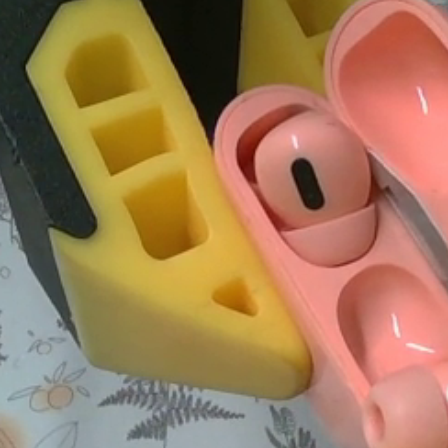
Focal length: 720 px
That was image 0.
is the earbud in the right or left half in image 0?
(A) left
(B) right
B
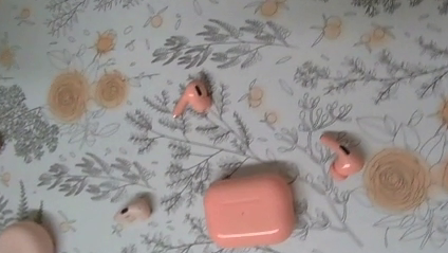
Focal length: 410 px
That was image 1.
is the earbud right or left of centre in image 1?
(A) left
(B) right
B
